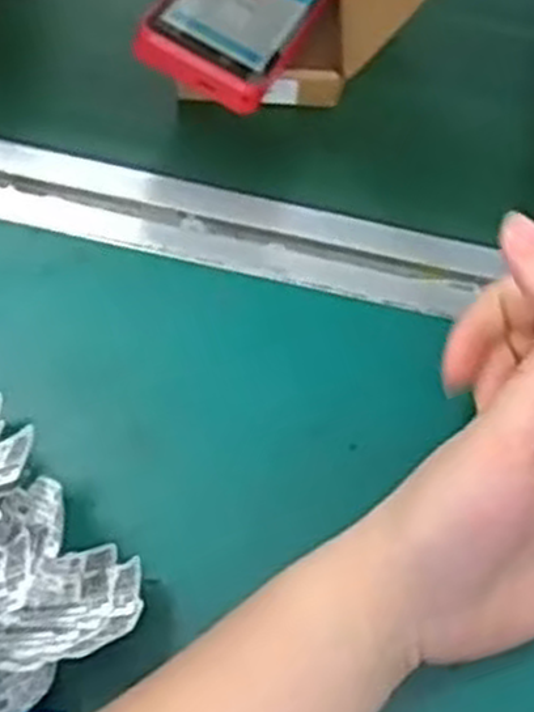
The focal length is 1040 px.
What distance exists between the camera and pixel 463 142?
1.659ft

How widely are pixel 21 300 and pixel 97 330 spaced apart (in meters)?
0.04

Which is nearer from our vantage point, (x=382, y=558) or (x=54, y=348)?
(x=382, y=558)

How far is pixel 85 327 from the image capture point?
1.511ft

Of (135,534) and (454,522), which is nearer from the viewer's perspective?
(454,522)

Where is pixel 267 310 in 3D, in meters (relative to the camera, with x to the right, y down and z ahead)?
(0.000, -0.021, 0.462)

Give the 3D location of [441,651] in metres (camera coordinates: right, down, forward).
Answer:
(0.062, 0.104, 0.377)

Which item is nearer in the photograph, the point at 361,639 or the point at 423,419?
the point at 361,639

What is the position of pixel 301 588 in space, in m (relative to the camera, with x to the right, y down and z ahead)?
(0.012, 0.080, 0.366)

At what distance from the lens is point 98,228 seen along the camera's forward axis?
48.2cm

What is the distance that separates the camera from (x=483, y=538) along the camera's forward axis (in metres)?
0.36

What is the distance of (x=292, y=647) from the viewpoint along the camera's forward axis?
1.180 ft

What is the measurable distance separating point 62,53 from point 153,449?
8.66 inches

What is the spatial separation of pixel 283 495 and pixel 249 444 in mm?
26

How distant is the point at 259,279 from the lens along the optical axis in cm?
46.6

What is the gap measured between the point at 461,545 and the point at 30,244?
24.0cm

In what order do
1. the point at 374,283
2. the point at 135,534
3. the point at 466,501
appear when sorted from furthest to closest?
the point at 374,283 > the point at 135,534 > the point at 466,501

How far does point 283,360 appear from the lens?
45.4cm

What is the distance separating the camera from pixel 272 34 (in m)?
0.49

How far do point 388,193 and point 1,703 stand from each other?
0.28m

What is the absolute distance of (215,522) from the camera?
430 mm

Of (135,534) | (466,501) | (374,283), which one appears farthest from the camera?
(374,283)

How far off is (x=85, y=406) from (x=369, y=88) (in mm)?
214
